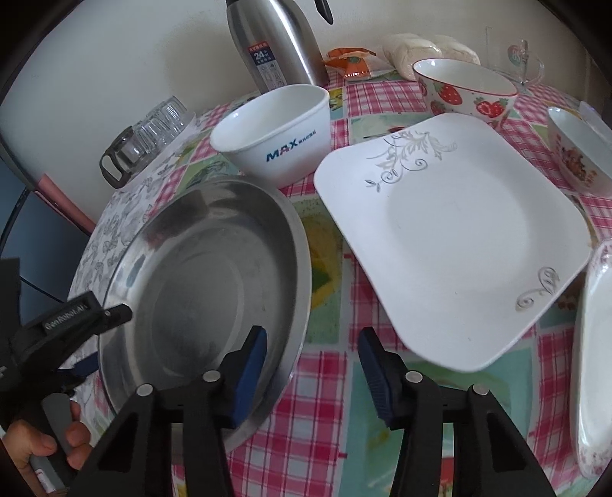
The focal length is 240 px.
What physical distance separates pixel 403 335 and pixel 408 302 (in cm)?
2.3

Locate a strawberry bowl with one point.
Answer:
(466, 88)

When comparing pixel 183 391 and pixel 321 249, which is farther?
pixel 321 249

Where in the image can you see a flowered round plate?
(596, 363)

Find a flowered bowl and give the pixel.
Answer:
[577, 152]

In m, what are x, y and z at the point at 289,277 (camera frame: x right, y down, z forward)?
(-0.013, 0.005, 0.151)

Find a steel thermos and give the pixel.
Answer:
(275, 41)

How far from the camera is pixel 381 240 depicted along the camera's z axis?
13.6 cm

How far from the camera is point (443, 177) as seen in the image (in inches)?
5.84

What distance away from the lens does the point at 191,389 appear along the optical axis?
6.8 cm

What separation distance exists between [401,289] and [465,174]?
0.380 feet

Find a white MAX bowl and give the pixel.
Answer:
(275, 129)

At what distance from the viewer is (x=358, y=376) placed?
11.7 centimetres

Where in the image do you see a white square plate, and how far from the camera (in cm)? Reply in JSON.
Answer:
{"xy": [451, 237], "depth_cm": 12.8}

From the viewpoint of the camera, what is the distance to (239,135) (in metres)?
0.21

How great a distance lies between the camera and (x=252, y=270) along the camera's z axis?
6.75 inches

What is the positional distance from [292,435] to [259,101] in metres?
0.29

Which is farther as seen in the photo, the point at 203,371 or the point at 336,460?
the point at 203,371

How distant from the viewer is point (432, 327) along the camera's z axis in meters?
0.10

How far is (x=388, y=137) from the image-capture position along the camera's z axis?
0.16 meters

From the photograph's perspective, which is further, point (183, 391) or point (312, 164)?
point (312, 164)

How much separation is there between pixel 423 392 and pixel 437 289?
0.07 meters

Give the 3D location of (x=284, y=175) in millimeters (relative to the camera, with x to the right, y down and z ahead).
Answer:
(-21, -80, 187)
